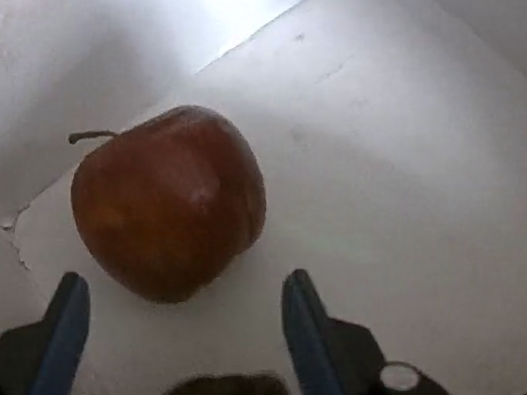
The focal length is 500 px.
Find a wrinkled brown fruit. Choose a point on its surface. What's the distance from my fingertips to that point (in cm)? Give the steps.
Where the fingertips would meet: pixel (189, 292), depth ≈ 13.1 cm
Wrinkled brown fruit: pixel (166, 201), depth ≈ 14.0 cm
Forward = object depth − fingertip depth = 14.0 − 13.1 = 0.9 cm
Right of the fingertips ≈ -0.6 cm
Down from the fingertips ≈ -2.4 cm
Total distance = √(forward² + right² + down²) = √(0.9² + (-0.6)² + (-2.4)²) = 2.6 cm
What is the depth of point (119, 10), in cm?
17.4
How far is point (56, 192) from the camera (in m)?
0.207
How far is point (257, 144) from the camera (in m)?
0.203
